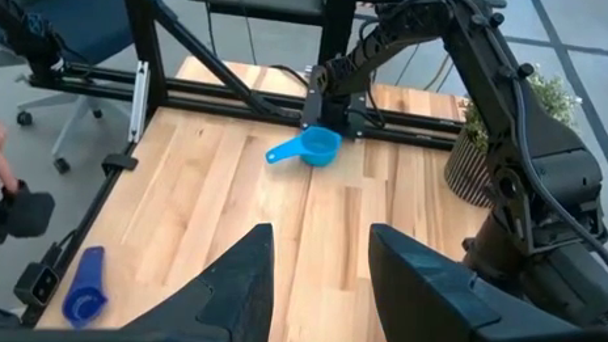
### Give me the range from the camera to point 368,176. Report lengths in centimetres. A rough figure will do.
80 centimetres

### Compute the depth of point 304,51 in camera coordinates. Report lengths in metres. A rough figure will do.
2.46 metres

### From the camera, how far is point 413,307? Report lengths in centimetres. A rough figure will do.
8 centimetres

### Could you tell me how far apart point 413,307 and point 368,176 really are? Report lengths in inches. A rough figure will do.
28 inches

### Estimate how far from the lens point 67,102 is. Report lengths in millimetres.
2019 millimetres

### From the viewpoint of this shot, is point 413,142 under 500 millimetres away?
nope

